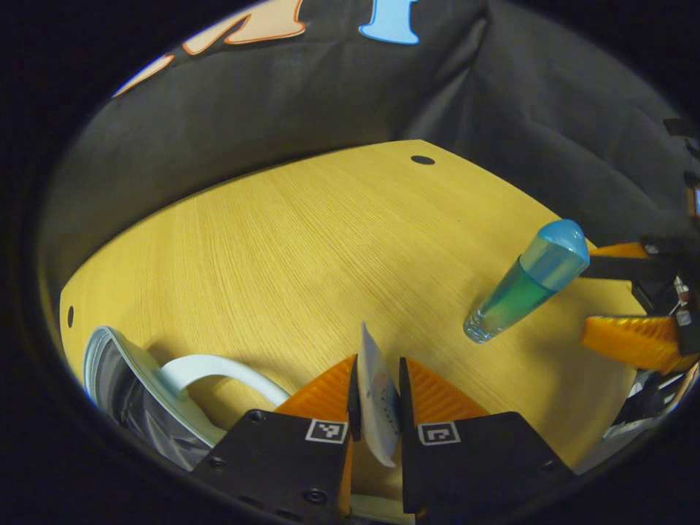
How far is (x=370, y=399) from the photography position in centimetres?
8.5

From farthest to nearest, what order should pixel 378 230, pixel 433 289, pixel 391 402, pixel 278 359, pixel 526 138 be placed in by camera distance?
pixel 526 138
pixel 378 230
pixel 433 289
pixel 278 359
pixel 391 402

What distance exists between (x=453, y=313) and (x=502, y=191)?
0.366m

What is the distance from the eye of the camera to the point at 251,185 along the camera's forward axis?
36.3cm

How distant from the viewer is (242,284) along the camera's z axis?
8.75 inches

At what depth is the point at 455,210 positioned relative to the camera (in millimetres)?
321

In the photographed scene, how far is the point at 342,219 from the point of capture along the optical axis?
0.970ft

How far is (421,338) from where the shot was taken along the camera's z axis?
0.606 feet

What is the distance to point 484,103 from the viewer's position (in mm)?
353

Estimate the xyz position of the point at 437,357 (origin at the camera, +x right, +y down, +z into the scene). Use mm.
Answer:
(72, 92, 173)

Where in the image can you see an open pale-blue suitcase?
(130, 378)

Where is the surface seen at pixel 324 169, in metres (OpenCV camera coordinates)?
(-0.053, -0.194, 0.400)

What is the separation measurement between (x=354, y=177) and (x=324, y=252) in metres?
0.200

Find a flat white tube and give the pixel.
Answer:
(377, 397)

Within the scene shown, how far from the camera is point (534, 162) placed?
16.27 inches

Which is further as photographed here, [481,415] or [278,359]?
[278,359]

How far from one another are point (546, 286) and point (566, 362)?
17.0 cm

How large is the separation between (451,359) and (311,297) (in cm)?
14.1

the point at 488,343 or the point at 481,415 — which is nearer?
the point at 481,415
